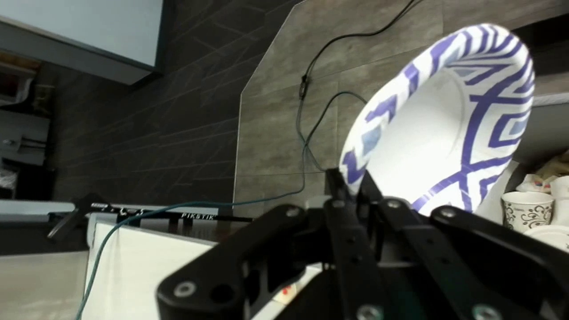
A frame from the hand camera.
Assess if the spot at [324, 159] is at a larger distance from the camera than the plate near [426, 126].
yes
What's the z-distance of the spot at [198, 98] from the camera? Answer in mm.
approx. 2452 mm
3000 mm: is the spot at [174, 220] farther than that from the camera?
no
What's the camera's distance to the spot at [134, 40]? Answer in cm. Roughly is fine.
approx. 287 cm
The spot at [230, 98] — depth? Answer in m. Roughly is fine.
approx. 2.15 m
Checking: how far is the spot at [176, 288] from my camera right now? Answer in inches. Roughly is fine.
approx. 3 in
